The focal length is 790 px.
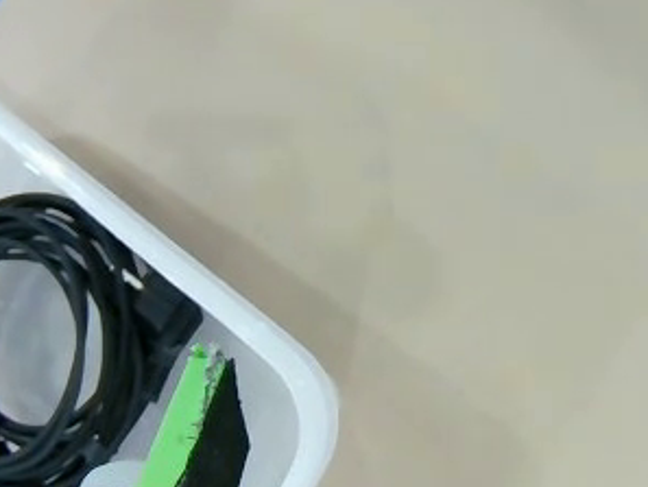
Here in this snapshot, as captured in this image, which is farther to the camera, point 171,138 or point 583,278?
point 171,138

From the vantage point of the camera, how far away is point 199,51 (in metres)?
0.454

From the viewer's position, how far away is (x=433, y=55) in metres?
0.418

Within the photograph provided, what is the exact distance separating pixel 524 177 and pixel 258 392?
0.595 feet

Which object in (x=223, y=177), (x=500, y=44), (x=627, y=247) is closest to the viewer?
(x=627, y=247)

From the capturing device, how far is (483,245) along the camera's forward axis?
15.80 inches

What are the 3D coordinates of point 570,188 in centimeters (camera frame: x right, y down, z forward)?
(12.7, -2.7, 39.2)

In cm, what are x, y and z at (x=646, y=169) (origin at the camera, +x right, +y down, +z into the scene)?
(16.6, -3.7, 38.3)

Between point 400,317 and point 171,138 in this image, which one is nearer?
point 400,317

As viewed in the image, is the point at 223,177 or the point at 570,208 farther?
the point at 223,177

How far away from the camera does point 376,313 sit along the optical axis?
1.352 ft

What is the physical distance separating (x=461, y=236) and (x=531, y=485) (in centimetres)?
13.5

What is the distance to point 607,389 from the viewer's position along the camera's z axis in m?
0.378

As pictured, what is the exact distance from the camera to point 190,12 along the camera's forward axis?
1.505ft

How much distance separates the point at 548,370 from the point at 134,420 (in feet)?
0.698

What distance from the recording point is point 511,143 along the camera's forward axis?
1.320ft

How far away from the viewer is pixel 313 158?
0.429m

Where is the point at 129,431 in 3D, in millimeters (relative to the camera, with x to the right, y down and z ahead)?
(-102, 97, 394)

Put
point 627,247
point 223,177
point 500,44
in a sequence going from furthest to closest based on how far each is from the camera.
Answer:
point 223,177 > point 500,44 > point 627,247

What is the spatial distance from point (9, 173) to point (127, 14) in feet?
0.405

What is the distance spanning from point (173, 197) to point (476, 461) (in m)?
0.221

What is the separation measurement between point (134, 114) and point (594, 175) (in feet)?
0.876

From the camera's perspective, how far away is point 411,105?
0.418 m
